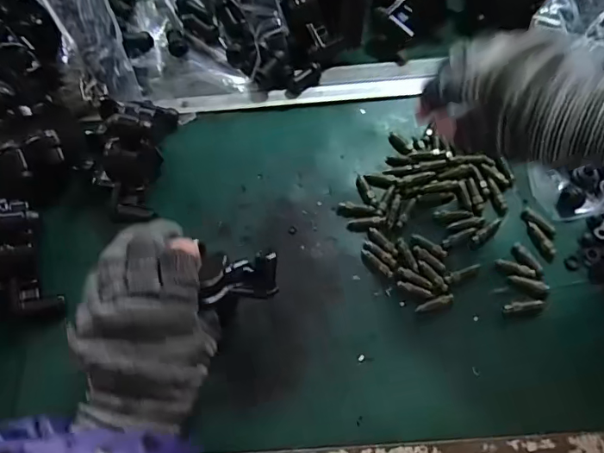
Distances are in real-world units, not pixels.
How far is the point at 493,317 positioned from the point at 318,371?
13.0cm

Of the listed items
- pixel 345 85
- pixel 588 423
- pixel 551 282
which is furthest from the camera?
pixel 345 85

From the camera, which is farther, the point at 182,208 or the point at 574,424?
the point at 182,208

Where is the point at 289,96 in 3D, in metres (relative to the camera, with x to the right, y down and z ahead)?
(-0.011, -0.114, 0.426)

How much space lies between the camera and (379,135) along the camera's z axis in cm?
40.4

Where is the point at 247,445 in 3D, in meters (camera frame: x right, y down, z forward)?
(-0.036, 0.147, 0.329)

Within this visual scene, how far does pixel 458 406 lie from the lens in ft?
1.075

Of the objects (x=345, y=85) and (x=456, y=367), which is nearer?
(x=456, y=367)

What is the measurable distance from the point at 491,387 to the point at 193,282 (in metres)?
0.212

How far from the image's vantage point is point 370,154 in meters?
0.399

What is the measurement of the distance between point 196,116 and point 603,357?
0.358 meters

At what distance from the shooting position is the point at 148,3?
0.439m

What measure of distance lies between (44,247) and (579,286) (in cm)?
39.8

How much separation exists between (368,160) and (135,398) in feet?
0.804

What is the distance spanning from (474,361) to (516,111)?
17.6 centimetres

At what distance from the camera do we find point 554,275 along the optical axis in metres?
0.357

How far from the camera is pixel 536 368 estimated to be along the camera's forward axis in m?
0.335

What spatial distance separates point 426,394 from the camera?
33.2 cm

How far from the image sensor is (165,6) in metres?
0.440

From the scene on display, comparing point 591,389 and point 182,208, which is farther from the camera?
point 182,208

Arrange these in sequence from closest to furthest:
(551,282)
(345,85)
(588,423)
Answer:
(588,423) → (551,282) → (345,85)

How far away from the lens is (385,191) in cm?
38.2

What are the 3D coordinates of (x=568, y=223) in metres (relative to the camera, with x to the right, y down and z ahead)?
(0.202, -0.003, 0.370)
